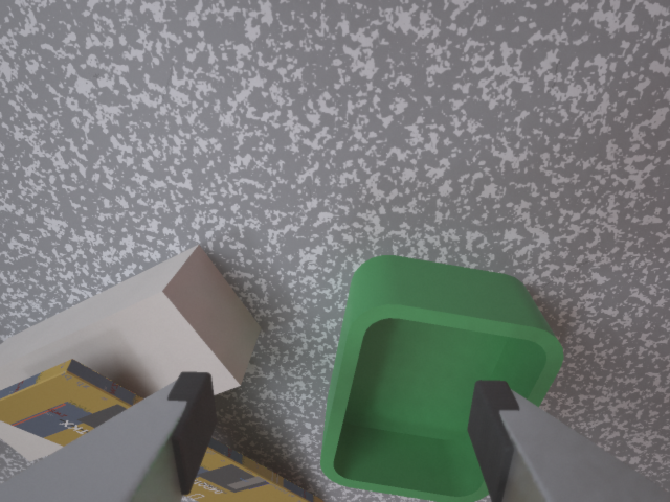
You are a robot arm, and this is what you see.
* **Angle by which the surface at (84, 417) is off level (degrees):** 16
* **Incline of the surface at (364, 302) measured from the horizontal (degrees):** 90
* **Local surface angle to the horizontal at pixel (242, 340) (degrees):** 90
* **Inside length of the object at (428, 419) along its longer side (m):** 0.099
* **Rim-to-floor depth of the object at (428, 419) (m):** 0.032
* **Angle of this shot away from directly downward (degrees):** 28
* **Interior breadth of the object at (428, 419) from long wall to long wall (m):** 0.070
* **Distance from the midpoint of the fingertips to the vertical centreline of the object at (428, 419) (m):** 0.058
